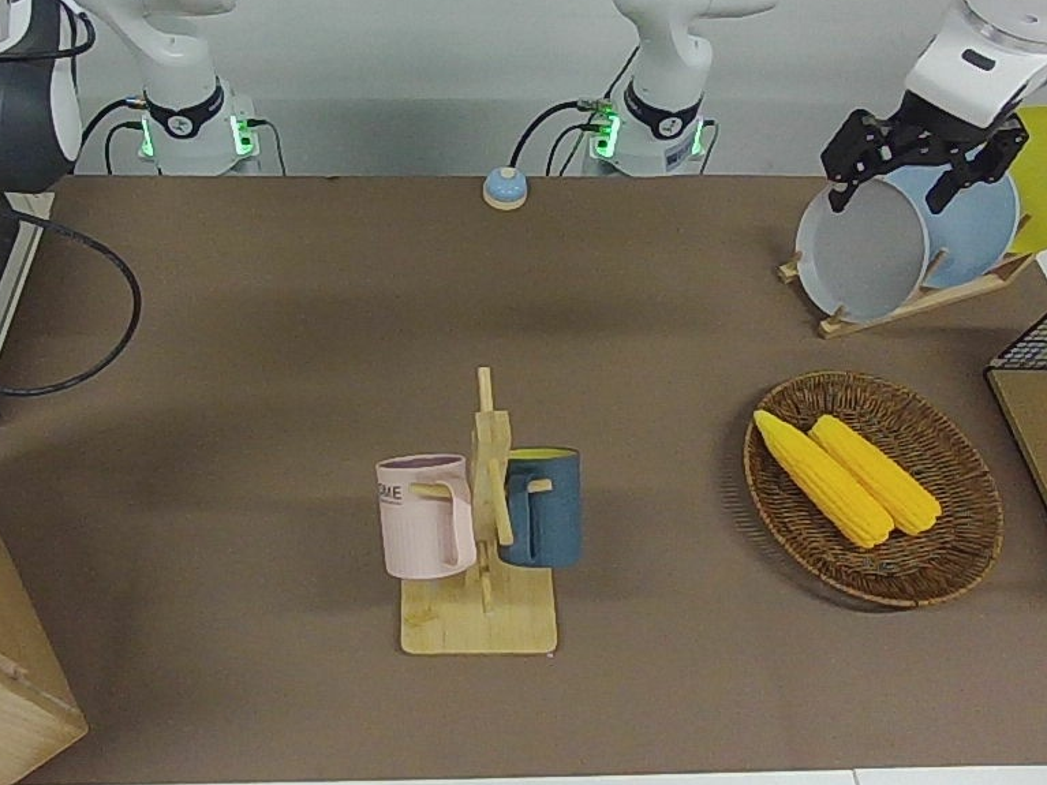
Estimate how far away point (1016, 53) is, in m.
0.58
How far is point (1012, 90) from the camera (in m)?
0.57
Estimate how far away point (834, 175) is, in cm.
72.2
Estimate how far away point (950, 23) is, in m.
0.60
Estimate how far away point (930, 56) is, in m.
0.59
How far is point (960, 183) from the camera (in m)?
0.73
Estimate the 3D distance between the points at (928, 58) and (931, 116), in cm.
7.7
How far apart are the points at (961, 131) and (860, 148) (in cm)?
7.2
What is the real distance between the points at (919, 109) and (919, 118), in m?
0.007
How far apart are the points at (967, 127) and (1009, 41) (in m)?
0.08
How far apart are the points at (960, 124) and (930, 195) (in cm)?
14.4
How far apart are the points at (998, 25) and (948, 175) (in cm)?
19.9
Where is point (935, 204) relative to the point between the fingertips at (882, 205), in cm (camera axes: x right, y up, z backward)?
4.4, 0.0, 1.0
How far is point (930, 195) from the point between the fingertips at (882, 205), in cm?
4.5
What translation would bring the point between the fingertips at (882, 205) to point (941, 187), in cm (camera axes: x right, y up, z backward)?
4.3, 1.3, 1.8
